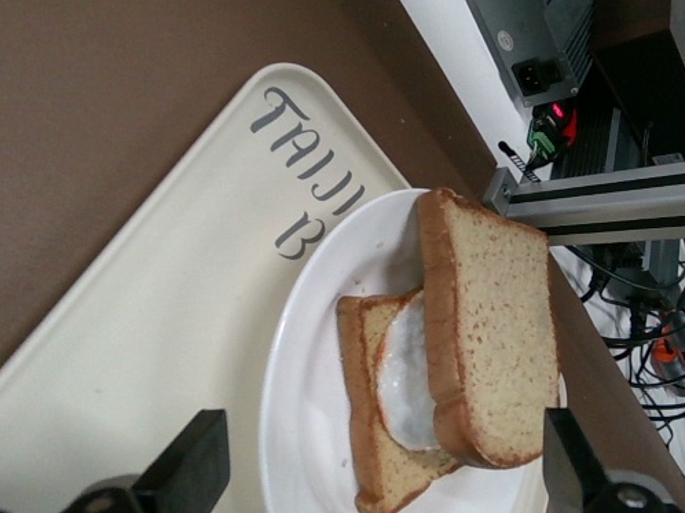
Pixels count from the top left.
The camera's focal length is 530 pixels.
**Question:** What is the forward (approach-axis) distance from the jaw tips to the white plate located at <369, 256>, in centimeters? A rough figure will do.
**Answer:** approx. 13 centimeters

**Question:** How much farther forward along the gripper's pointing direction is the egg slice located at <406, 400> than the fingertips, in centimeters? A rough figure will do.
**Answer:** approx. 11 centimeters

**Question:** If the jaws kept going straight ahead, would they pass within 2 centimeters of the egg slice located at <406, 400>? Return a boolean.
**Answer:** false

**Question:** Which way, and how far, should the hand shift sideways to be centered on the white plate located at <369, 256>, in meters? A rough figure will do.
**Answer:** left by 0.02 meters

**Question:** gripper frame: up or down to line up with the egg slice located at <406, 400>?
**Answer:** down

